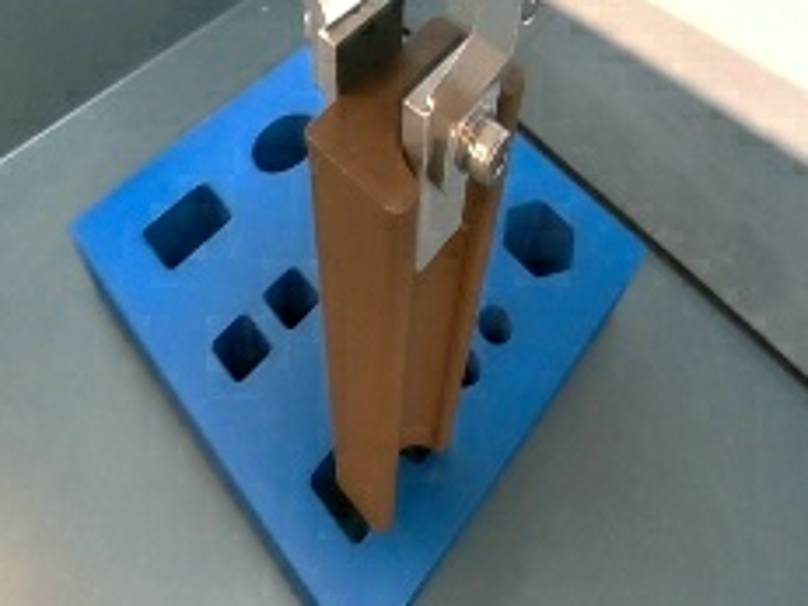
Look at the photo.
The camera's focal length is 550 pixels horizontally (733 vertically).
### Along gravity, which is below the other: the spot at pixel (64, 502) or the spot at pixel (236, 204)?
spot at pixel (64, 502)

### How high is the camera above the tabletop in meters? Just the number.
0.282

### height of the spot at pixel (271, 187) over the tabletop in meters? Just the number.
0.049

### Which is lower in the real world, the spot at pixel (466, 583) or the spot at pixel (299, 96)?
spot at pixel (466, 583)

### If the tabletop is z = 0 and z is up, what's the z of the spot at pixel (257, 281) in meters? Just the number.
0.049

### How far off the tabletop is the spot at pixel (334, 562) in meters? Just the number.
0.049

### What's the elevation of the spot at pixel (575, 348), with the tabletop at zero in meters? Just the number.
0.049

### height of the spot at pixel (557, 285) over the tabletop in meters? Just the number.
0.049

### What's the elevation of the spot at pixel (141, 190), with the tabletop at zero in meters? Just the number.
0.050

